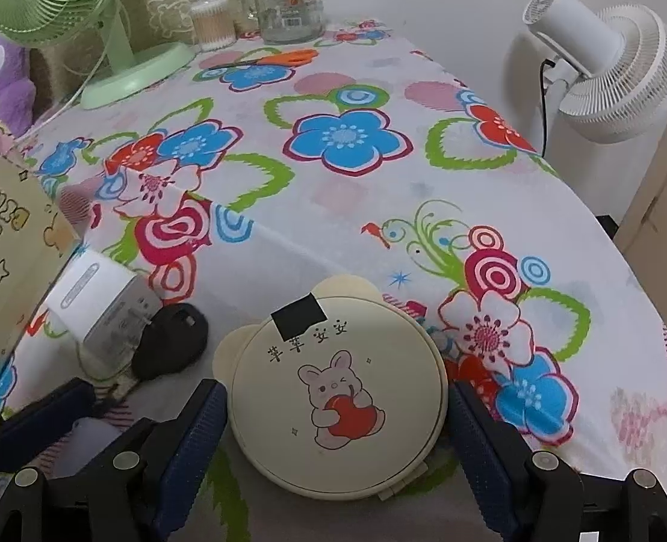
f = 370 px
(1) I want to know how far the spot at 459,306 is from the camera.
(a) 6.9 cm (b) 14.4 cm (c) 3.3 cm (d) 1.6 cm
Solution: b
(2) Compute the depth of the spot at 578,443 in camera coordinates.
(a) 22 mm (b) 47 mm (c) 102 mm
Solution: c
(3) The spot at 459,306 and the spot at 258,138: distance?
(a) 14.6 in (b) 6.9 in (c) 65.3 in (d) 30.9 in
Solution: b
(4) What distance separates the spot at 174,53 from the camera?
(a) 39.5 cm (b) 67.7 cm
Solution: a
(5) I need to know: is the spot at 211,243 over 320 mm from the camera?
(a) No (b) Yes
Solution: a
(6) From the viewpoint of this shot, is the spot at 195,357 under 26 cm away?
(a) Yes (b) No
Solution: a
